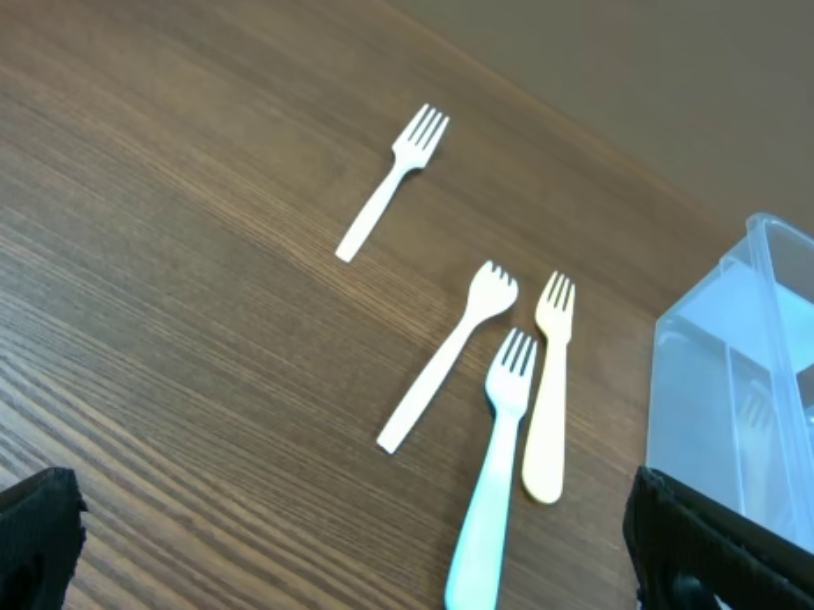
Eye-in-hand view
Pulling a blind down over this picture from the top, which disappears first: the light-blue plastic fork @ x=479, y=558 or the white fork @ x=493, y=290? -> The white fork
To open up the sideways distance to the white fork @ x=493, y=290, should the arm shift right or left as seen by the wrist camera? -> Left
If you cut the picture in two and binned the half without the white handle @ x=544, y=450, which half, left or right, did you bin? -> Left
